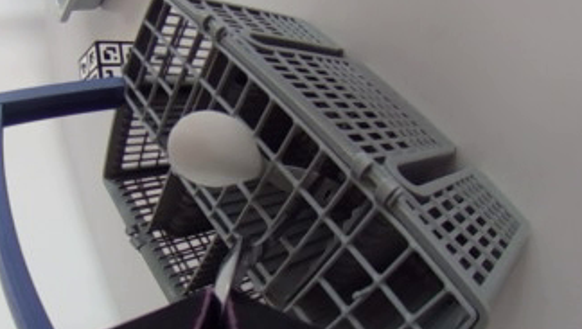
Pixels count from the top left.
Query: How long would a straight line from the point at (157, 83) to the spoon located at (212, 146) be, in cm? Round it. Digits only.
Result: 9
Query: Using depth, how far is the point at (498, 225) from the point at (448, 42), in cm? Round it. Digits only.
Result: 11
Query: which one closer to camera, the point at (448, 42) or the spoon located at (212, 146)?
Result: spoon located at (212, 146)
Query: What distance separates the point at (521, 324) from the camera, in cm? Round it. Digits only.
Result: 20
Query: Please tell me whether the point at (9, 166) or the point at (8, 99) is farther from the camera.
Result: point at (9, 166)
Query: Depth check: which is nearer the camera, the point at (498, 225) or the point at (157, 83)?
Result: point at (498, 225)
